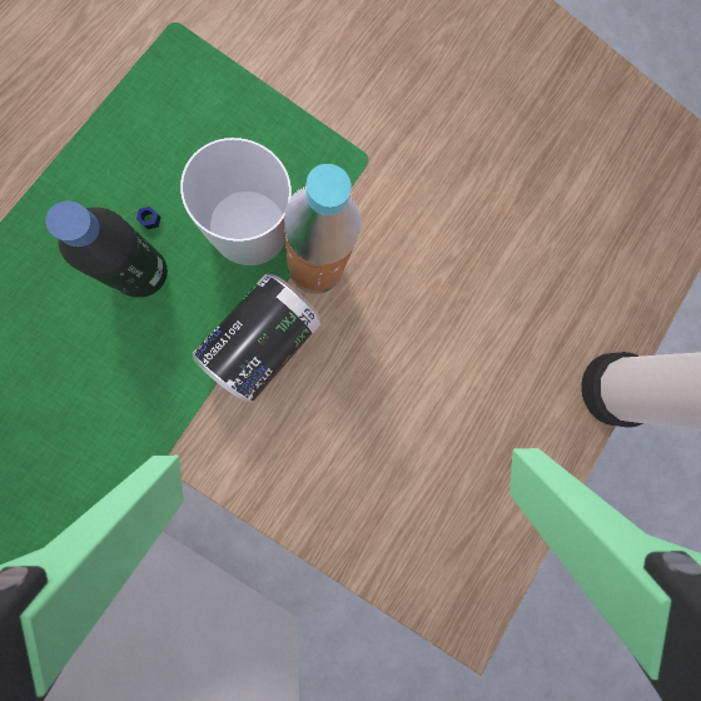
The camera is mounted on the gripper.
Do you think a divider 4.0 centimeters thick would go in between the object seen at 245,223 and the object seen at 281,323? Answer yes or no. no
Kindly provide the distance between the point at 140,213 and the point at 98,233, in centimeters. 12.1 centimeters
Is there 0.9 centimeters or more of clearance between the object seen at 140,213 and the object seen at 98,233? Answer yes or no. yes
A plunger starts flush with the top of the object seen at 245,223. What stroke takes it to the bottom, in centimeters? 8.3 centimeters
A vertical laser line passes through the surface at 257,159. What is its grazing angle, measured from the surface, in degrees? 2 degrees
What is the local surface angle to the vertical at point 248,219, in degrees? 90 degrees
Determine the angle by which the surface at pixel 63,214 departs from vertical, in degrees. 90 degrees
